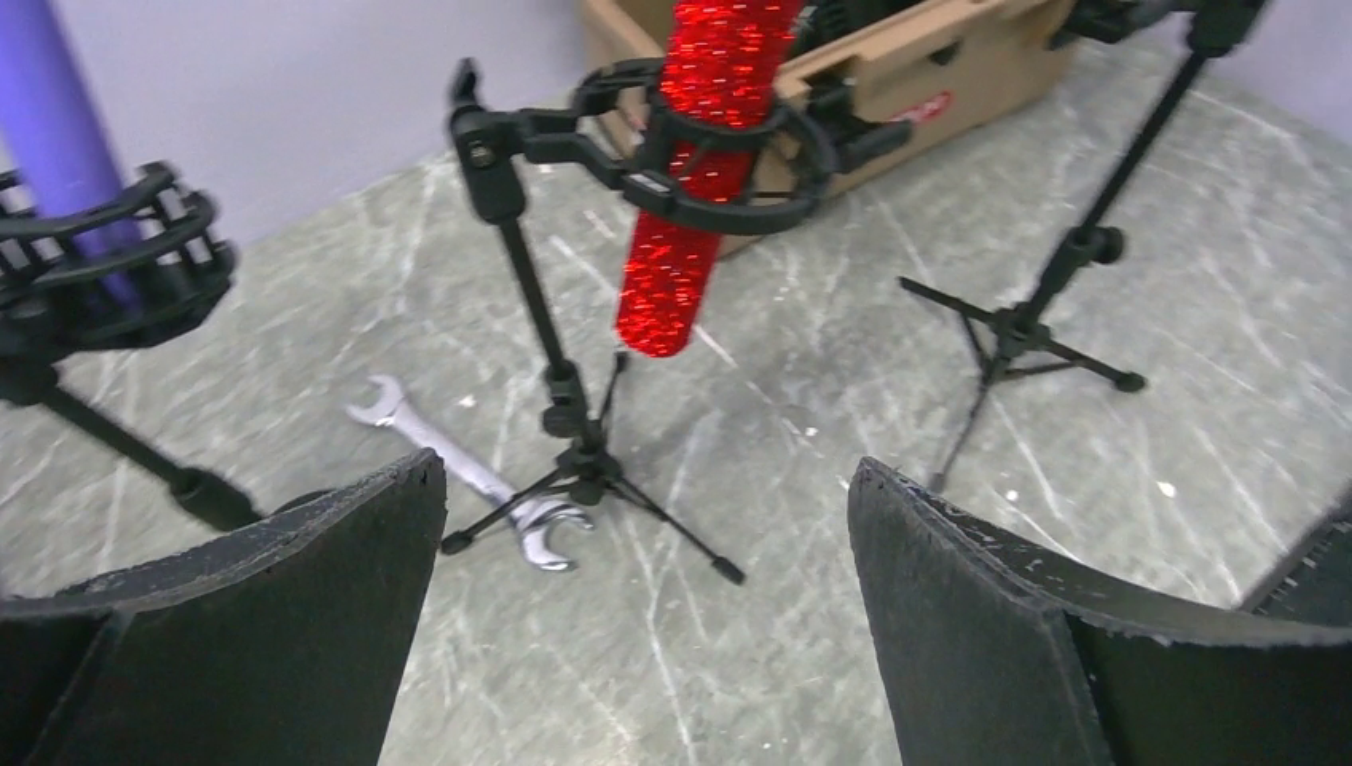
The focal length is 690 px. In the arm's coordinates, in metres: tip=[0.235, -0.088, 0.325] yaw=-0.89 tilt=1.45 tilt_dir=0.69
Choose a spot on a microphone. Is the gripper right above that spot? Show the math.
Microphone: pixel (729, 40)
Going straight down, the gripper lands at: (690, 692)
Gap right in the image: about 0.022 m
Gap up in the image: about 0.147 m
Image right, in the arm's axes = (cos(yaw), sin(yaw)) = (cos(-0.89), sin(-0.89)) = (0.629, -0.777)
Image up, in the arm's axes = (-sin(yaw), cos(yaw)) = (0.777, 0.629)
Move = gap right * image right + gap up * image up = 0.022 * (0.629, -0.777) + 0.147 * (0.777, 0.629) = (0.128, 0.075) m
Target = tip + move = (0.235, -0.088) + (0.128, 0.075) = (0.363, -0.013) m
Length of the move = sqrt(0.128^2 + 0.075^2) = 0.148 m
Lined up (within 0.02 m)? 0.148 >= 0.02, so no
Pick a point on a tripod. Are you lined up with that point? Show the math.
Tripod: pixel (1091, 246)
Going straight down, the gripper lands at: (690, 692)
Gap right in the image: about 0.228 m
Gap up in the image: about 0.205 m
Image right, in the arm's axes = (cos(yaw), sin(yaw)) = (cos(-0.89), sin(-0.89)) = (0.629, -0.777)
Image up, in the arm's axes = (-sin(yaw), cos(yaw)) = (0.777, 0.629)
Move = gap right * image right + gap up * image up = 0.228 * (0.629, -0.777) + 0.205 * (0.777, 0.629) = (0.303, -0.048) m
Target = tip + move = (0.235, -0.088) + (0.303, -0.048) = (0.538, -0.136) m
Length of the move = sqrt(0.303^2 + (-0.048)^2) = 0.307 m
Lined up (within 0.02 m)? 0.307 >= 0.02, so no
